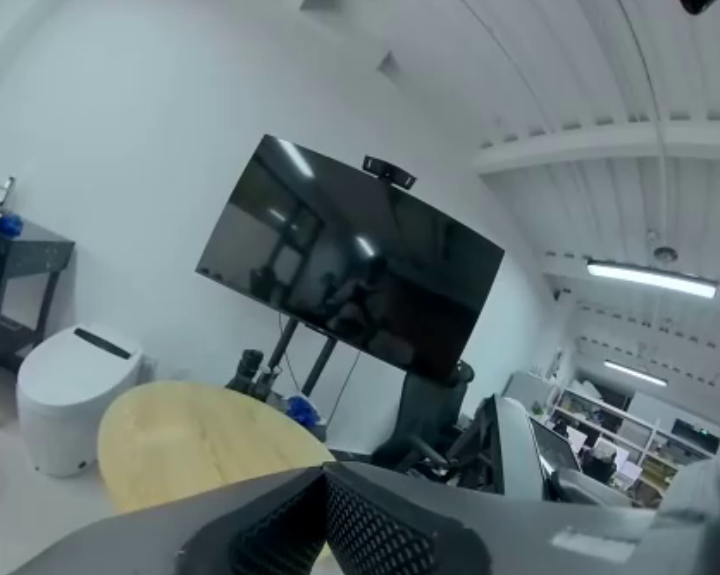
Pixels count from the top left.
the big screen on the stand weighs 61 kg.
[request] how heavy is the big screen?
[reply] 61 kg
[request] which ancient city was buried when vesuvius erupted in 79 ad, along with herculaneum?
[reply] pompeii
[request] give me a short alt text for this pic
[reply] tilted view of an office with a big screen and a toilet
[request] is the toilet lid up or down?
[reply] the toilet lid is down.
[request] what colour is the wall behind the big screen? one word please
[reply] white
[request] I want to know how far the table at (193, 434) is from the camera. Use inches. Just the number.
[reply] 16.5
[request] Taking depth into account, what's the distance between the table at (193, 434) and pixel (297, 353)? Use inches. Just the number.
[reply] 39.3
